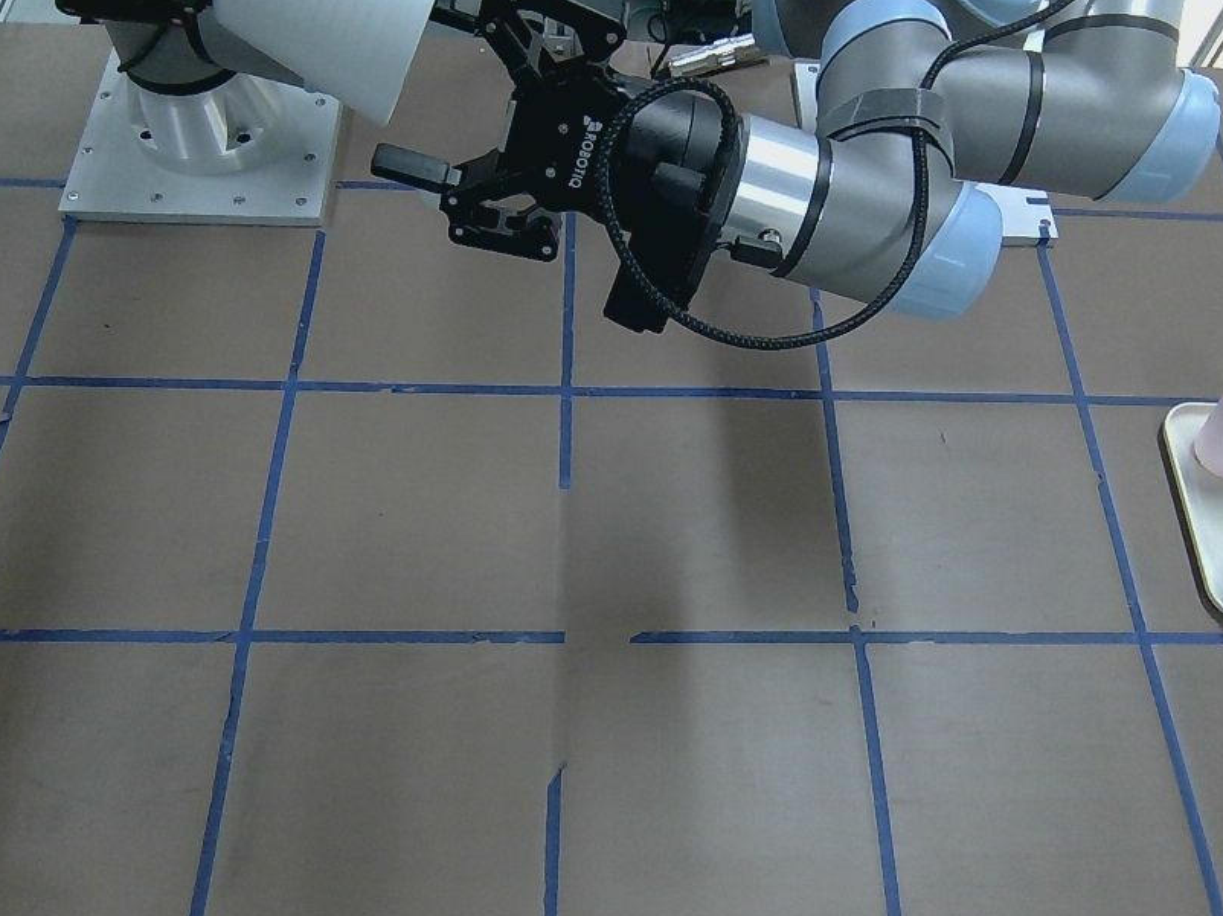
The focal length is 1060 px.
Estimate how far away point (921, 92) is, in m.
0.578
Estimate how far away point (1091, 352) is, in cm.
102.5
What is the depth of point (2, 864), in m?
0.747
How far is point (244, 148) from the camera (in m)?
1.062
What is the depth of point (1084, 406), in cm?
98.6
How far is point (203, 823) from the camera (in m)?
0.768
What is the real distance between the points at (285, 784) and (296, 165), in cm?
62.6
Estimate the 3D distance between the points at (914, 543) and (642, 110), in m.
0.512
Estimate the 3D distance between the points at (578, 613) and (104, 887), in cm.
38.8
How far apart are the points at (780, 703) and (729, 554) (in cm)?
13.5
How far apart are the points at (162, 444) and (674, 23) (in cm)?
162.7
